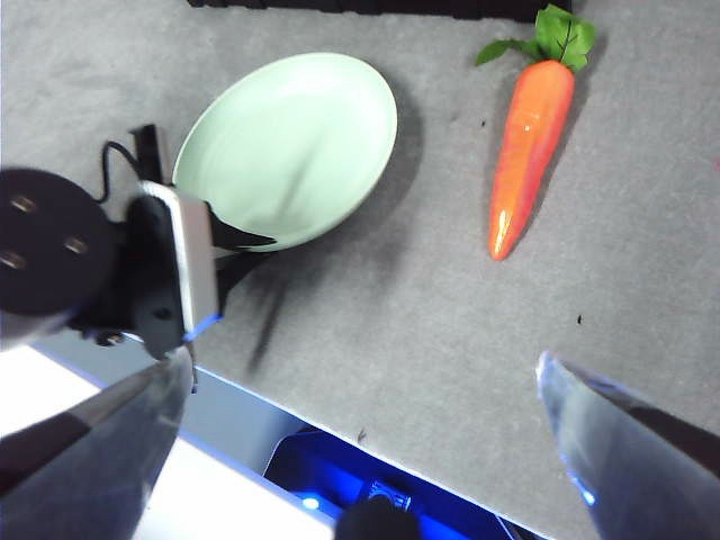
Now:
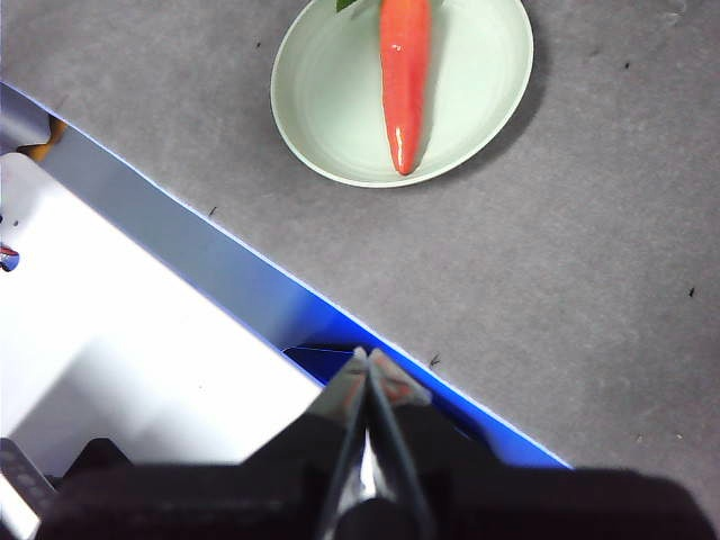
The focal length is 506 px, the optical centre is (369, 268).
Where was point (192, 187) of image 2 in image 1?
hidden
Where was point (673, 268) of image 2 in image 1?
[557, 301]
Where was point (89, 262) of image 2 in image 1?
[38, 403]
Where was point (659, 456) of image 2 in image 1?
hidden
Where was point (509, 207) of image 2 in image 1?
[404, 273]
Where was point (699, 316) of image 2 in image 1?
[590, 342]
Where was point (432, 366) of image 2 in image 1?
[360, 441]
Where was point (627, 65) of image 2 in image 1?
[483, 123]
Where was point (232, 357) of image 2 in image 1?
[175, 471]
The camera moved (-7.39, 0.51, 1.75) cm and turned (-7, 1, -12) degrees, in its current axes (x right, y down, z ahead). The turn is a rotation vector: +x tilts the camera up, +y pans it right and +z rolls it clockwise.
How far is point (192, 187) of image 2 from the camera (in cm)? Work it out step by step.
Same point in image 1: hidden, so can't triangulate
Estimated depth ≈ 42.6 cm
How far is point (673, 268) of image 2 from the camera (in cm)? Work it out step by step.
Same point in image 1: (557, 301)
Lens distortion: small
Without the rotation = (557, 301) rotated by (7, -1, 12) degrees = (542, 277)
Disparity in x = 542 - 673 = -131 px
Pixels from centre = 542 - 369 = 173 px
Depth = (focal length · move right - pixels from centre · move ahead) / disparity = (506 · (-7.39) - 173 · 1.75) / (-131) = (-3739.34 - 302.75) / (-131) = -4042.09 / (-131) = 30.9 cm
